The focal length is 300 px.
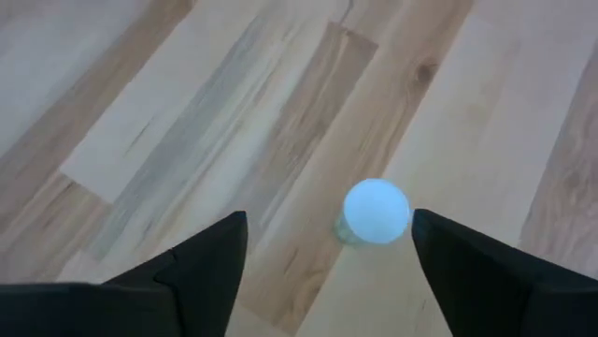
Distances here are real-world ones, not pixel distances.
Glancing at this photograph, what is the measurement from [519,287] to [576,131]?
199 millimetres

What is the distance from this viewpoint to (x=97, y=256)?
0.175m

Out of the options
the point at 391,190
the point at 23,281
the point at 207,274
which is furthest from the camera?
the point at 23,281

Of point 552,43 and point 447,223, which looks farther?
point 552,43

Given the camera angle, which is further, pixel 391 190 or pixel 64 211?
pixel 64 211

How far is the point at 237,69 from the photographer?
0.676 ft

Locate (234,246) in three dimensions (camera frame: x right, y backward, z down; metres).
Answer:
(-0.020, -0.090, 0.022)

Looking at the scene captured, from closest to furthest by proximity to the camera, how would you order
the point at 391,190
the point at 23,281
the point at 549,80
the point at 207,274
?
the point at 207,274 → the point at 391,190 → the point at 23,281 → the point at 549,80

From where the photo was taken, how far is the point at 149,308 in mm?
51

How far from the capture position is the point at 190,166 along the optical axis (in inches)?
7.45

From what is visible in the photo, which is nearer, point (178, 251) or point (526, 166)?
point (178, 251)

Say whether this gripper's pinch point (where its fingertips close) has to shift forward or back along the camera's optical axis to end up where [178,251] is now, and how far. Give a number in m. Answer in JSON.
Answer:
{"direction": "back", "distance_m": 0.036}

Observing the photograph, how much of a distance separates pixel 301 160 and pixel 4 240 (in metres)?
0.183

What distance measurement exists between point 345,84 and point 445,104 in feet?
0.223

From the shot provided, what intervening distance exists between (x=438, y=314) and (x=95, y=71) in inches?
10.50

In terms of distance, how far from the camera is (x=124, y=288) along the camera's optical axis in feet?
0.148

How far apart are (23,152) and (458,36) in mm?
302

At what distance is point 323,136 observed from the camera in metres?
0.195

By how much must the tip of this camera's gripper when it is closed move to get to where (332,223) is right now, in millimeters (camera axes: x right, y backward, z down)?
(8, -72, 12)

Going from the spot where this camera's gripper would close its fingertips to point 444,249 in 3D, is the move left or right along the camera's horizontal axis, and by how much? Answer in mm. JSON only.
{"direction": "right", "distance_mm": 31}

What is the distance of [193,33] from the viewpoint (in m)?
0.213

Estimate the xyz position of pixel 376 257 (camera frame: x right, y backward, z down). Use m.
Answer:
(0.043, -0.176, 0.051)

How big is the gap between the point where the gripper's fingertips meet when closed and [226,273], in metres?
0.041

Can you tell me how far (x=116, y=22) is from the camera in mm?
215

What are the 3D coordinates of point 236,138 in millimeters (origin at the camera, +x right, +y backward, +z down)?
(-42, -194, -21)

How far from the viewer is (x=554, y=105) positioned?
0.202 m

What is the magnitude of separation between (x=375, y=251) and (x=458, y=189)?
65mm
